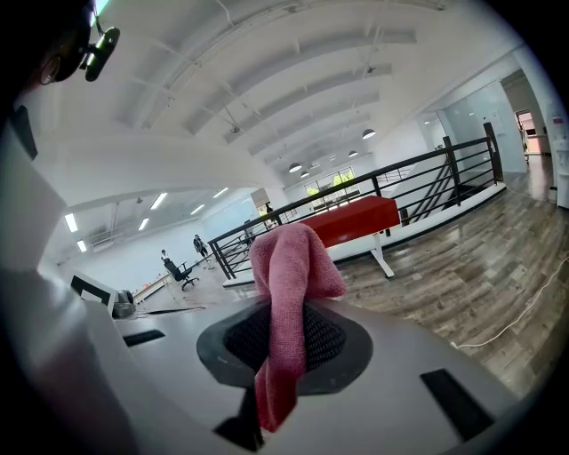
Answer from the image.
What's the depth of the cloth @ (x=287, y=292) in this frame?
3.7 inches
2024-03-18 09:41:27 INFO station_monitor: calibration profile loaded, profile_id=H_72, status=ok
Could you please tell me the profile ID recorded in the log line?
H_72
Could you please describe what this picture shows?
A wide-angle view of a bright white open office with a wood-look floor, a dark railing, a red table-like object, and a pink cloth held up close to the camera.
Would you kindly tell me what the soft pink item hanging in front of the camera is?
A pink cloth
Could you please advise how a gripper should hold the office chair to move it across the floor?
Grip the backrest and roll it gently.
